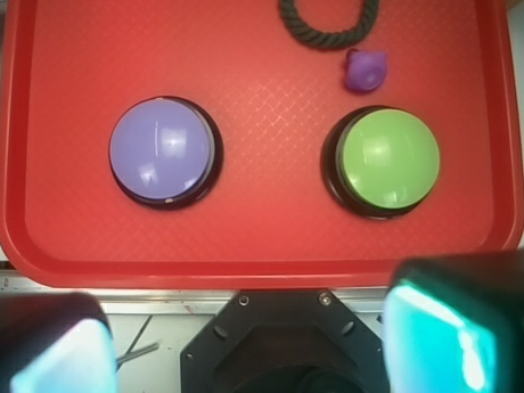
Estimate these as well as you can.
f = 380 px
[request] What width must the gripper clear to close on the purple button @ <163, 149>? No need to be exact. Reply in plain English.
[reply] About 77 millimetres across.
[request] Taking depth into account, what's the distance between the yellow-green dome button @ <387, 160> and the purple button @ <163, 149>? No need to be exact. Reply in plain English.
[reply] Just about 159 millimetres.
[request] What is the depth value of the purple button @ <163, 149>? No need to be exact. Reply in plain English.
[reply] About 268 millimetres from the camera.
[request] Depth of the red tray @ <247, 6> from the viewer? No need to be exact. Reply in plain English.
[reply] It's 307 millimetres away.
